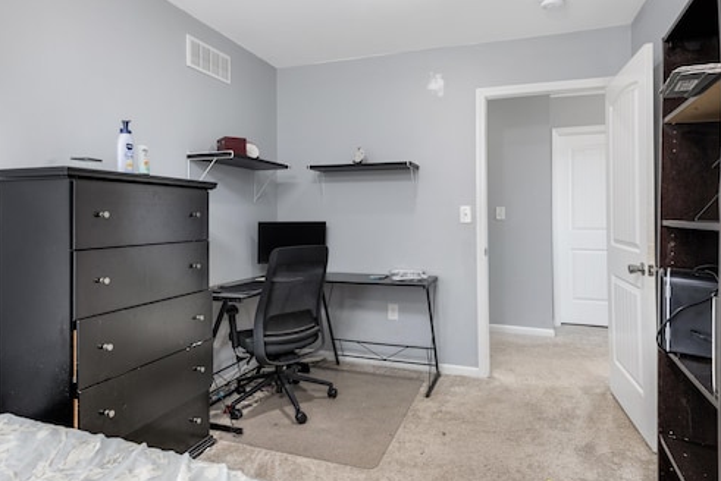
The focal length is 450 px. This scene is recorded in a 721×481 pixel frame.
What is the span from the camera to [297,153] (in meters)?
3.73

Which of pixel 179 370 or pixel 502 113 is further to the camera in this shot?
pixel 502 113

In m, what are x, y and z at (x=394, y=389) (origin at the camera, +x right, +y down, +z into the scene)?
(0.23, 1.01, 3.13)

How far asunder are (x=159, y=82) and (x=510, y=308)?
147 inches

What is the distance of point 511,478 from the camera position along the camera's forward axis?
2.09m

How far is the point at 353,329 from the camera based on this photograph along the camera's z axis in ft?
12.1

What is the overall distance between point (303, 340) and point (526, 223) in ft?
9.12

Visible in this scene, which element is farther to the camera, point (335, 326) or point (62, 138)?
point (335, 326)

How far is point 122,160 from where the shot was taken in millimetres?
1987

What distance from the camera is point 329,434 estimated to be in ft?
8.14

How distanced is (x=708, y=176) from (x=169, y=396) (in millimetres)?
2287

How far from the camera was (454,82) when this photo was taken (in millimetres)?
3298

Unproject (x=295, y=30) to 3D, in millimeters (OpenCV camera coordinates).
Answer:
(-439, -1435, 2953)

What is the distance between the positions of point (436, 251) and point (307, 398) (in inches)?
55.0

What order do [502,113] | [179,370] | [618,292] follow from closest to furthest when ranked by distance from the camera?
[179,370]
[618,292]
[502,113]

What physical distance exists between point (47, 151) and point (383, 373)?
8.47ft

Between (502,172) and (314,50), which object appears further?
(502,172)

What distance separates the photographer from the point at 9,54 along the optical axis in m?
1.73

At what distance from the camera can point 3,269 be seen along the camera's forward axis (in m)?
1.71

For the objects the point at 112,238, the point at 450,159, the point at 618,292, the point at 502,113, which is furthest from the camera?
the point at 502,113

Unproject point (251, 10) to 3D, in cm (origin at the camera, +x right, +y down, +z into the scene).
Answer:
(-67, -142, 266)

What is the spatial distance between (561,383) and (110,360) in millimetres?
2844

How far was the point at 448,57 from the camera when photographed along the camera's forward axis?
330 centimetres
